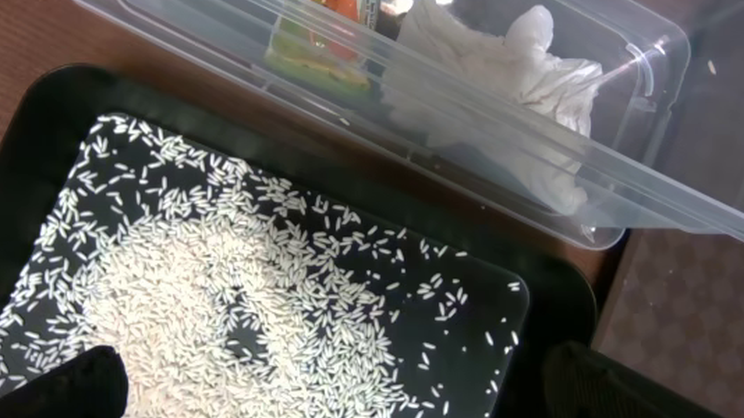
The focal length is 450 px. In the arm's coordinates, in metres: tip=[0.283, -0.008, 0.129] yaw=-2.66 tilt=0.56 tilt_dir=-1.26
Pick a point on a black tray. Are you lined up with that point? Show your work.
Black tray: pixel (80, 94)
Where the gripper would land: (300, 300)
Gap right in the image ~ -0.105 m
Gap up in the image ~ 0.098 m
Image right, in the arm's axes = (cos(yaw), sin(yaw)) = (cos(-2.66), sin(-2.66)) = (-0.886, -0.463)
Image up, in the arm's axes = (-sin(yaw), cos(yaw)) = (0.463, -0.886)
Move = gap right * image right + gap up * image up = -0.105 * (-0.886, -0.463) + 0.098 * (0.463, -0.886) = (0.138, -0.038) m
Target = tip + move = (0.283, -0.008) + (0.138, -0.038) = (0.421, -0.046) m
Distance to move = sqrt(0.138**2 + (-0.038)**2) = 0.143 m
Lined up (within 0.02 m)? 0.143 >= 0.02, so no
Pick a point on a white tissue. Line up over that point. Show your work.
White tissue: pixel (506, 63)
Where the gripper would land: (300, 300)
Gap right in the image ~ 0.095 m
Gap up in the image ~ 0.114 m
Image right, in the arm's axes = (cos(yaw), sin(yaw)) = (cos(-2.66), sin(-2.66)) = (-0.886, -0.463)
Image up, in the arm's axes = (-sin(yaw), cos(yaw)) = (0.463, -0.886)
Move = gap right * image right + gap up * image up = 0.095 * (-0.886, -0.463) + 0.114 * (0.463, -0.886) = (-0.031, -0.145) m
Target = tip + move = (0.283, -0.008) + (-0.031, -0.145) = (0.252, -0.153) m
Distance to move = sqrt((-0.031)**2 + (-0.145)**2) = 0.148 m
Already lined up (within 0.02 m)? 0.148 >= 0.02, so no
